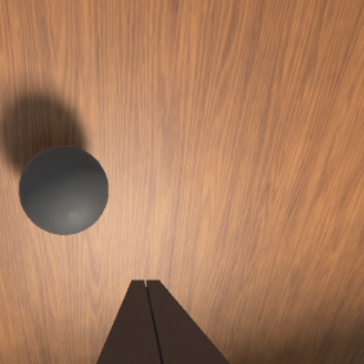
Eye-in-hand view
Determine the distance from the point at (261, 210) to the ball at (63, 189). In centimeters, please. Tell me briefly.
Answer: 23 cm or so.
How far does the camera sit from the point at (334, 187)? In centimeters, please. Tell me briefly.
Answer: It's roughly 45 cm from the lens.
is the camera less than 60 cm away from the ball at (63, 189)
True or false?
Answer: true
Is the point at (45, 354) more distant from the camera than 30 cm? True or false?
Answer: true
